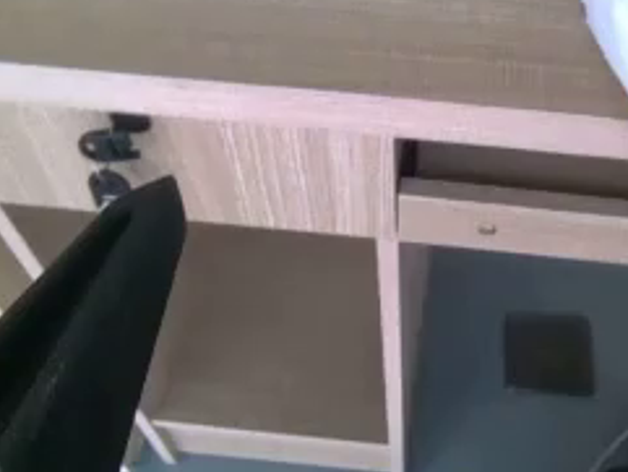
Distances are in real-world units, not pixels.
- How long would a straight line from the spot at pixel x=45, y=202 to the spot at pixel x=155, y=27 be? Tell me briefly.
- Roughly 170 mm.
- How long would a straight line from the spot at pixel x=56, y=136 to the spot at pixel x=196, y=418 be? Tell me briefly.
- Roughly 523 mm.
- How long would a straight line from the spot at pixel x=598, y=402 to the spot at pixel x=347, y=126 be? Tell me briefly.
- Roughly 739 mm.
- closer one? the spot at pixel x=196, y=418 / the spot at pixel x=347, y=126
Tell me briefly.
- Should be the spot at pixel x=347, y=126.
- Report the depth value at the spot at pixel x=45, y=202. Tell me briefly.
- About 573 mm.
- Tell me which of the spot at pixel x=509, y=40 and the spot at pixel x=598, y=402 sits nearer to the lens. Tell me briefly.
- the spot at pixel x=509, y=40
- distance from camera to the spot at pixel x=56, y=136? Tell me briefly.
- Depth: 506 mm.
- What's the range from the camera to the spot at pixel x=155, y=27? Tell me briefly.
- 455 mm or so.
